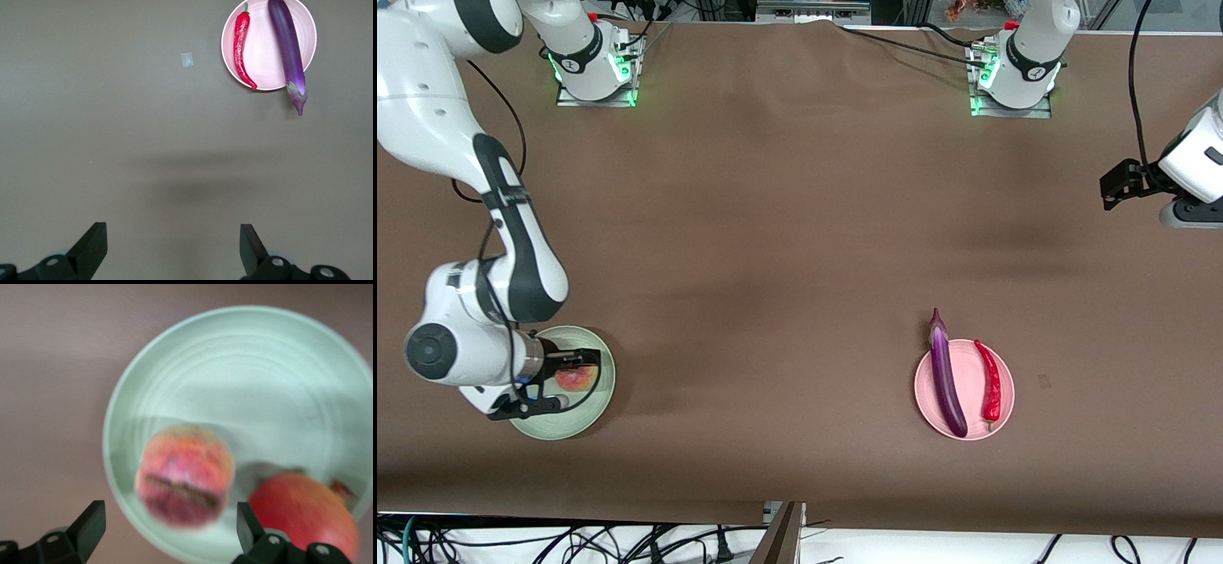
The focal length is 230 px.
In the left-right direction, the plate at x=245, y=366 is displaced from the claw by six centimetres to the right.
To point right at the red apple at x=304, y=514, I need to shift nine centimetres to the right and zero centimetres down.
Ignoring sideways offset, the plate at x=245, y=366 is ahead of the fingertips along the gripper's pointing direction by four centimetres.
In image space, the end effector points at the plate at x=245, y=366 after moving up.
